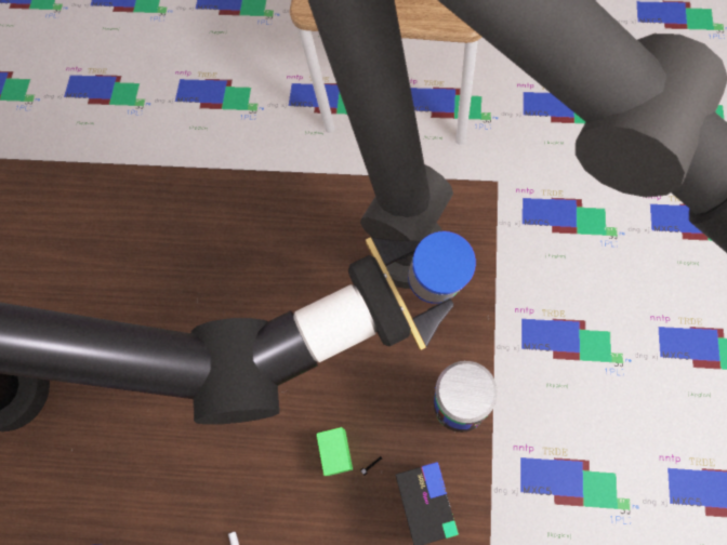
<question>distance camera the can at (464, 396)
Give it in mm. Answer in a sentence.</question>
<answer>It's about 657 millimetres away.</answer>
<question>From the camera's point of view, is the bottle at (440, 267) more than 710 millimetres away? Yes or no?</question>
<answer>No</answer>
<question>is the block at (334, 451) closer than 1000 millimetres to the camera
Yes or no?</question>
<answer>Yes</answer>
<question>depth from camera for the box at (426, 504)
Give it in mm. Tell me briefly.</question>
<answer>Around 669 millimetres.</answer>
<question>how much further back is pixel (505, 512) compared to pixel (243, 395)
Give it in mm. Answer in a sentence.</question>
<answer>I'd say 898 millimetres.</answer>
<question>Does pixel (173, 37) or pixel (409, 148) sit farther from the camera? Answer in a sentence.</question>
<answer>Pixel (173, 37) is further.</answer>
<question>hey which is further back, pixel (404, 4) or pixel (329, 96)
Answer in a sentence.</question>
<answer>Pixel (329, 96) is deeper.</answer>
